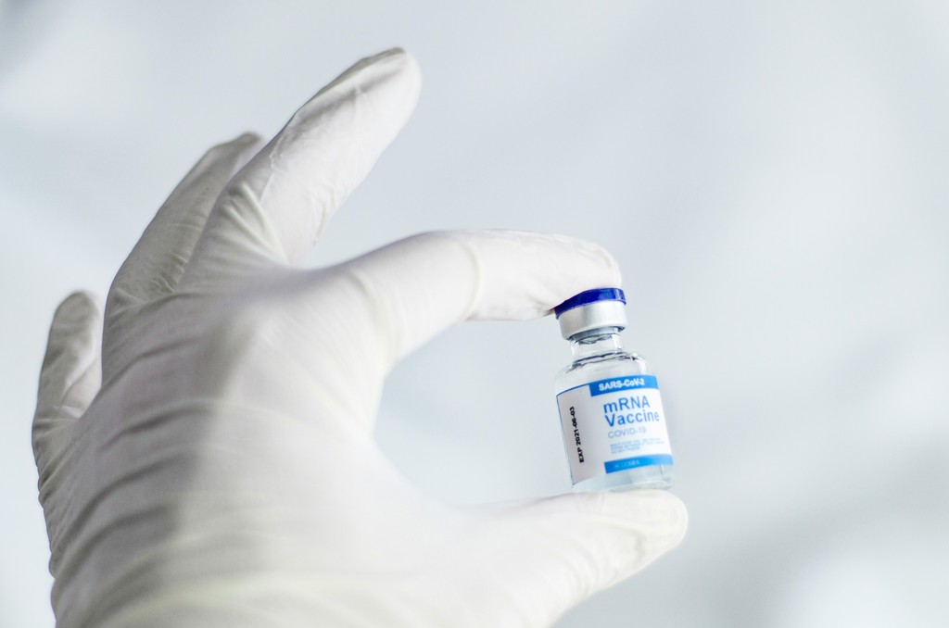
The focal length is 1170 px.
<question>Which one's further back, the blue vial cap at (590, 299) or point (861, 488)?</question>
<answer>Point (861, 488)</answer>
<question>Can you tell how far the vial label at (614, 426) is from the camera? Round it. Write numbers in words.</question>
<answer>Twenty-three centimetres</answer>
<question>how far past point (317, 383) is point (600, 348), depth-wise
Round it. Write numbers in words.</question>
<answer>Five centimetres</answer>
